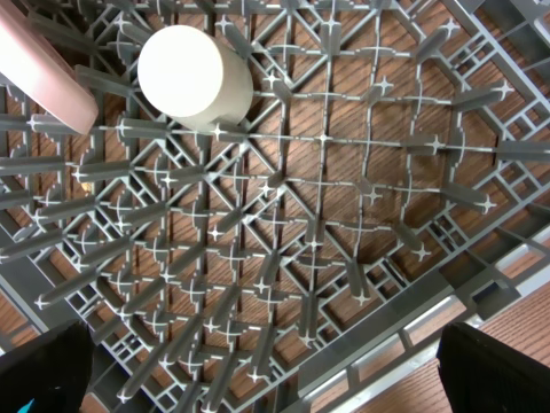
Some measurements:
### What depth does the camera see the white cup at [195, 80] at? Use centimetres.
It's about 23.9 cm away.

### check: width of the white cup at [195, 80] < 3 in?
Yes.

